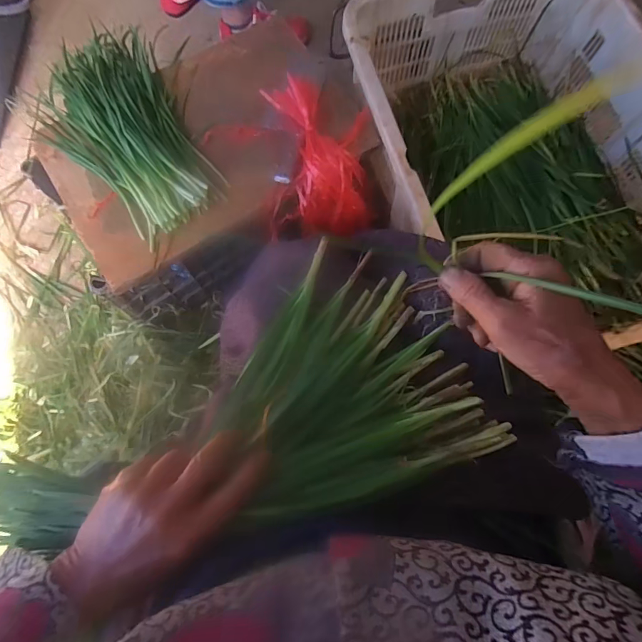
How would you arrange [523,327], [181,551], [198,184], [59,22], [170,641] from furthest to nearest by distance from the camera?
[59,22] > [198,184] > [181,551] > [523,327] > [170,641]

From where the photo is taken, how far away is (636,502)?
10.57 inches

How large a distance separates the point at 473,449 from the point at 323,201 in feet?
1.63

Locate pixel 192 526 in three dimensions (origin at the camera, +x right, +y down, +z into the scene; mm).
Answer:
(-94, 150, 298)

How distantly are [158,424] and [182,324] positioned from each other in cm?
24.7

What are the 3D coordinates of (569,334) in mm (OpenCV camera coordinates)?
(158, 8, 260)

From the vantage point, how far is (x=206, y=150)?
2.299 feet

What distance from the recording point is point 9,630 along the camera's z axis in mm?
259

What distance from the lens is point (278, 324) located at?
406mm

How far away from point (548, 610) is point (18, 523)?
378mm

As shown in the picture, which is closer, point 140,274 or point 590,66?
point 140,274

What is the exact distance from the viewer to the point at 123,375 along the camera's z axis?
73.3cm

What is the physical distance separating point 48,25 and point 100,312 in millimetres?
941

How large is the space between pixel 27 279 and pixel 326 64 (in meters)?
0.83

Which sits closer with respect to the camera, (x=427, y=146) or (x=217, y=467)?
(x=217, y=467)

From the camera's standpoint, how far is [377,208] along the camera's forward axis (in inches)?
32.36

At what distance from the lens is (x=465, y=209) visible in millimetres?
749

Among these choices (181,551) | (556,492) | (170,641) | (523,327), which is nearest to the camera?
(170,641)

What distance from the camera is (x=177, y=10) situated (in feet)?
3.86

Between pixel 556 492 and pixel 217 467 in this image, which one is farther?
pixel 556 492

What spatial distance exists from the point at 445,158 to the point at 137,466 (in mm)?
721

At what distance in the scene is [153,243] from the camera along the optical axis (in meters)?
0.67

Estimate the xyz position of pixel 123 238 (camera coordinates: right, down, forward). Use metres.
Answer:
(-0.323, -0.134, 0.668)
